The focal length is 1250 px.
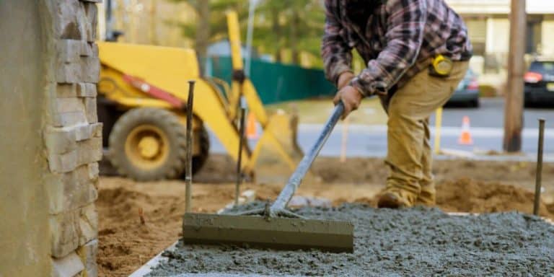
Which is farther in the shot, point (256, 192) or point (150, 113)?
point (150, 113)

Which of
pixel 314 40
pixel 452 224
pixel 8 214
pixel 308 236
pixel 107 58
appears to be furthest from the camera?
pixel 314 40

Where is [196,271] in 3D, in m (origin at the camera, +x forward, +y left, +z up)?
(5.44, 0.35, -0.58)

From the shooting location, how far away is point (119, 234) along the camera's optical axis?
26.3ft

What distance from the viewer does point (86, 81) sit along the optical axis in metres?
5.00

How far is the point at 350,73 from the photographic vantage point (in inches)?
335

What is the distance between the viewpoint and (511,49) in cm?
1873

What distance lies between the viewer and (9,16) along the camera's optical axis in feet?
14.9

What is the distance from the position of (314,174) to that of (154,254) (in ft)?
29.7

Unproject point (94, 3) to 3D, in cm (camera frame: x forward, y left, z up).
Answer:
(513, 75, 56)

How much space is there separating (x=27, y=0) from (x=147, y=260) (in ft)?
8.35

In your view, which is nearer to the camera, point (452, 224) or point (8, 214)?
point (8, 214)

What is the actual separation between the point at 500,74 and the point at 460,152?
1121 inches

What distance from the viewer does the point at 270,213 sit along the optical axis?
6103 millimetres

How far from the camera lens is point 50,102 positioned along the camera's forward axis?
4549mm

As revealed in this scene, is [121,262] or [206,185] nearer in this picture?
[121,262]

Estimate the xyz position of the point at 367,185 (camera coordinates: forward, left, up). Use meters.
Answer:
(15.11, -1.10, -0.57)

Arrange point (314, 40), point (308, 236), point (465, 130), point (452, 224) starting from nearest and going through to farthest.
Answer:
1. point (308, 236)
2. point (452, 224)
3. point (465, 130)
4. point (314, 40)

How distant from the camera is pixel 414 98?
848 centimetres

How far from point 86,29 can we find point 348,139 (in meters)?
19.3

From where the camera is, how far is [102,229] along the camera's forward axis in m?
8.58

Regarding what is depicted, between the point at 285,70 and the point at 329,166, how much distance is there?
2628cm

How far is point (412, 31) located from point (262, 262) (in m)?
2.75
